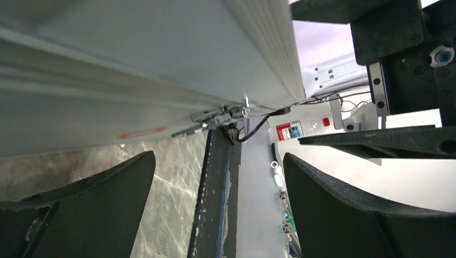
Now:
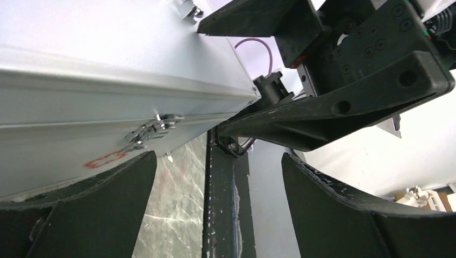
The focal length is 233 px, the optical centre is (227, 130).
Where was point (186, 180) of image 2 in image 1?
[189, 150]
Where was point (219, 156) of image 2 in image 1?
[219, 137]
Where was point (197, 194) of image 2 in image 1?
[196, 168]
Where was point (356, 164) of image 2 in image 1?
hidden
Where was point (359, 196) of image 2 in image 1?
on the gripper
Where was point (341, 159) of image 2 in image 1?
hidden
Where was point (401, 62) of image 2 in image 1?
out of view
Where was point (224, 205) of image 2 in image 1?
[217, 186]
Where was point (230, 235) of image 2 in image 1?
[218, 217]
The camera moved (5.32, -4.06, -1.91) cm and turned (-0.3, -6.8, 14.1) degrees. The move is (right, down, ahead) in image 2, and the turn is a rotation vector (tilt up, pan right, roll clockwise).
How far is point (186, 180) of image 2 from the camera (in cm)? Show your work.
In image 1: (189, 150)
Lens distortion: small
Without the rotation = (189, 150) rotated by (0.3, 6.8, -14.1) degrees = (222, 154)
Shift in x = 222 - 186 = 36 px
Pixels from centre = 222 - 227 = -5 px
Depth = (focal length × move right - pixels from centre × move ahead) / shift = (233 × 5.32 - (-5) × (-1.91)) / 36 = (1239.56 - 9.55) / 36 = 1230.01 / 36 = 34.2 cm
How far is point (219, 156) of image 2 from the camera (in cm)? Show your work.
In image 1: (219, 137)
Lens distortion: small
Without the rotation = (219, 137) rotated by (0.3, 6.8, -14.1) degrees = (248, 134)
Shift in x = 248 - 219 = 29 px
Pixels from centre = 248 - 227 = 21 px
Depth = (focal length × move right - pixels from centre × move ahead) / shift = (233 × 5.32 - 21 × (-1.91)) / 29 = (1239.56 - (-40.11)) / 29 = 1279.67 / 29 = 44.1 cm
